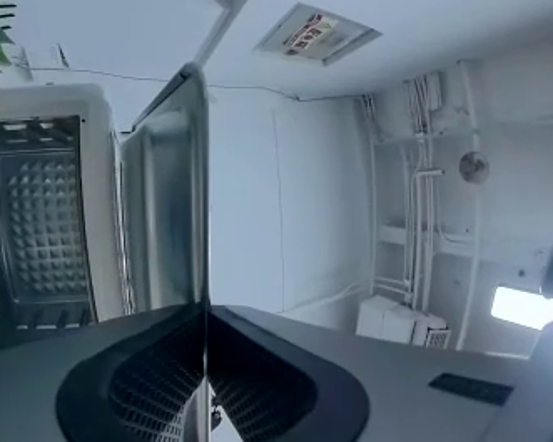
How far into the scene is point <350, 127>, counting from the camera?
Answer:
2.263 m
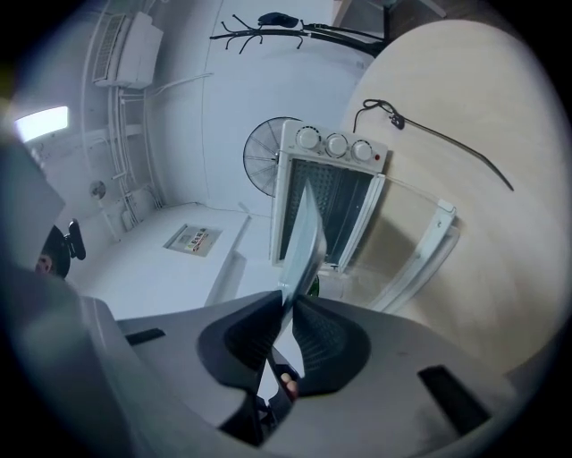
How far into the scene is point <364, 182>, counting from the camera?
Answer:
0.357 m
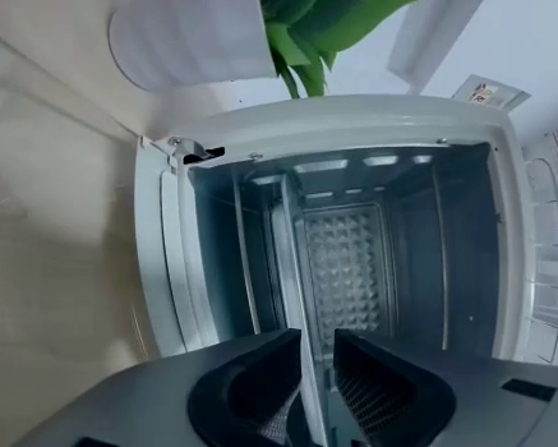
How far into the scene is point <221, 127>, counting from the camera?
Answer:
0.105 m
